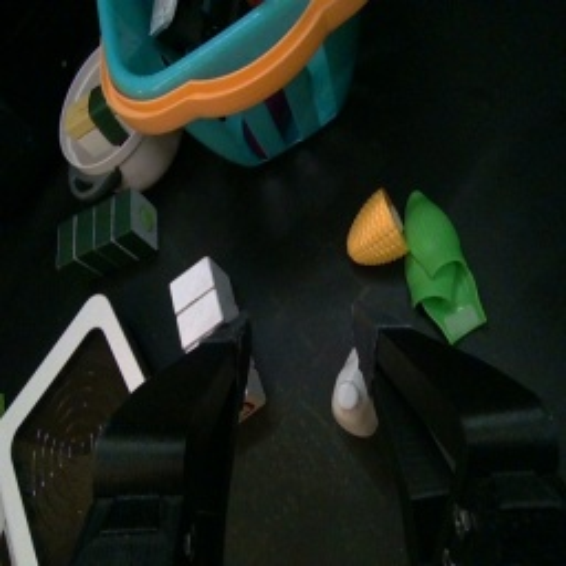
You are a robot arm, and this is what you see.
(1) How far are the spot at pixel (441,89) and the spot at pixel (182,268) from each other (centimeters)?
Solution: 24.9 cm
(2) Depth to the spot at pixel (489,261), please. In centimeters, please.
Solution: 23.5 cm
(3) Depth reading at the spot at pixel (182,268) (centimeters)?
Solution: 32.0 cm
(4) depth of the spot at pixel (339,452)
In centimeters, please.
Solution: 23.7 cm
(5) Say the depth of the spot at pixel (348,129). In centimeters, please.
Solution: 29.9 cm
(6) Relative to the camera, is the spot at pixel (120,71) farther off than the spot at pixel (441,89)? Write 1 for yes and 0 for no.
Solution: 0
